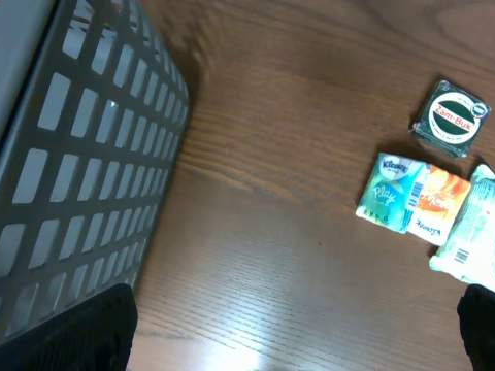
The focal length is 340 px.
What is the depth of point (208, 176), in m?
0.39
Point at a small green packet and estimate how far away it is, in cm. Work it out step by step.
Position in the image: (455, 112)
Endpoints: (436, 146), (466, 91)
Apparent size = √((466 - 436)² + (146 - 91)²) = 63 px
True size ≈ 6.7 cm
Depth = focal length × true size / apparent size = 340 × 6.7 / 63 = 36.2 cm
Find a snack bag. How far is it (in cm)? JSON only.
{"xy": [473, 257], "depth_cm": 34.7}
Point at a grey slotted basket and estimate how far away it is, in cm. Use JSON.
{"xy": [89, 150], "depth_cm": 19.9}
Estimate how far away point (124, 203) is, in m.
0.27
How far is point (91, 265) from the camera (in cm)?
24.2
